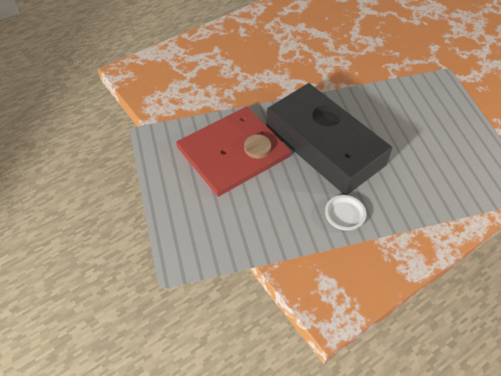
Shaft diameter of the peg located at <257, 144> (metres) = 0.040
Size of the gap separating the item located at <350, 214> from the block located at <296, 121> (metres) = 0.005
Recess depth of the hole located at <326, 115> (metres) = 0.013
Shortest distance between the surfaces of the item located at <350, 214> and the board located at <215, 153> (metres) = 0.100
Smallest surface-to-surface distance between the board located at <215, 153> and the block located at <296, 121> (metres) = 0.005
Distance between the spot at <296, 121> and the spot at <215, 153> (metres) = 0.131
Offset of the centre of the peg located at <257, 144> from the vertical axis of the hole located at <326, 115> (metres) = 0.112
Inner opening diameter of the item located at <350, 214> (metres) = 0.050
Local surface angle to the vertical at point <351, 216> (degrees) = 90
